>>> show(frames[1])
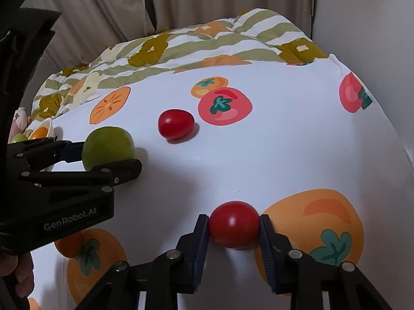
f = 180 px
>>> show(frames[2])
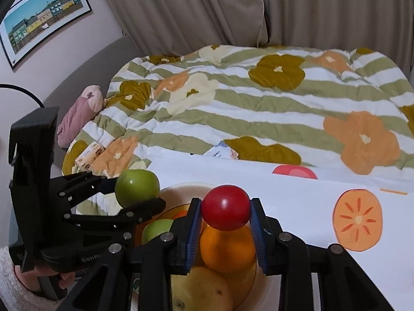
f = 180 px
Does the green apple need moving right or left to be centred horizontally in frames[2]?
Right
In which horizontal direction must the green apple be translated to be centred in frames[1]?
Right
